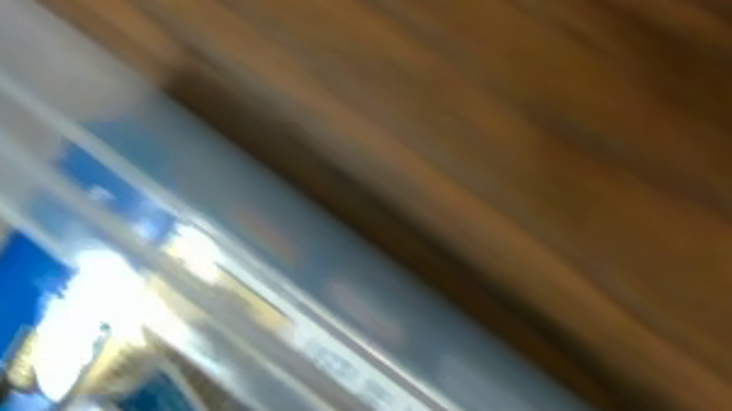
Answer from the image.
Input: If I'm looking through this camera, how far away is the point at (13, 288)? Use centimeters.
Output: It's 15.3 cm away.
Input: In this image, is the point at (69, 280) over 11 cm away from the camera? Reply YES or NO.
Output: YES
Input: Please give distance of the point at (69, 280) from the point at (706, 246). Use centimeters.
Output: Straight line: 12.5 cm.
Input: Distance of the point at (317, 205) from the lens? Use centimeters.
Output: The camera is 17.4 cm from the point at (317, 205).
Input: Compute the depth of the point at (188, 42) in camera coordinates. Use centimeters.
Output: Roughly 17.2 cm.
Input: How long would a straight line from the point at (317, 205) to the point at (15, 132) be? Use centimeters.
Output: 7.5 cm
Input: Report the depth value at the point at (15, 132). Use centimeters.
Output: Somewhere near 17.9 cm.
